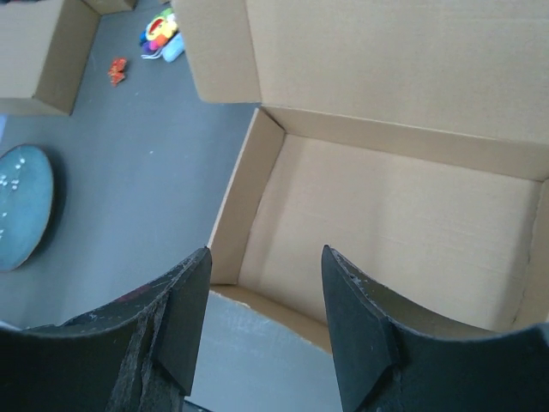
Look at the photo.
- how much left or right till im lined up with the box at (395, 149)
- 118 mm right
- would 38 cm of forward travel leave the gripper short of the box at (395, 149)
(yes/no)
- no
